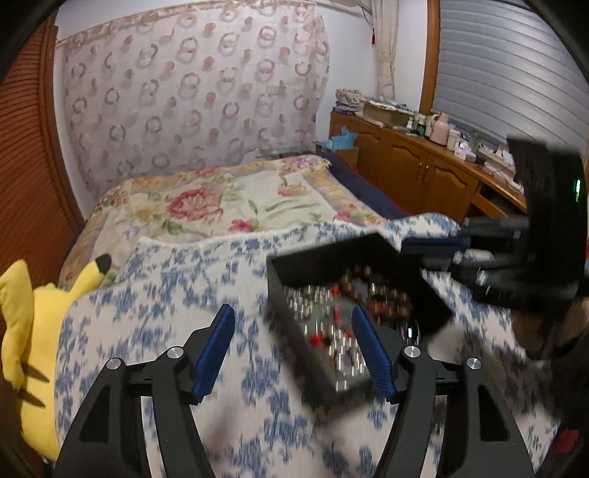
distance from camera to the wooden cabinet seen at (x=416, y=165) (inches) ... 50.5
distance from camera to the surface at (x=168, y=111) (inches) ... 52.1
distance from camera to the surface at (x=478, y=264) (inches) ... 4.3
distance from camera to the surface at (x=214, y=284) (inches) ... 9.6
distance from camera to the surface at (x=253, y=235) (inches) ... 28.8
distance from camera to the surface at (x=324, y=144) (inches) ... 69.8
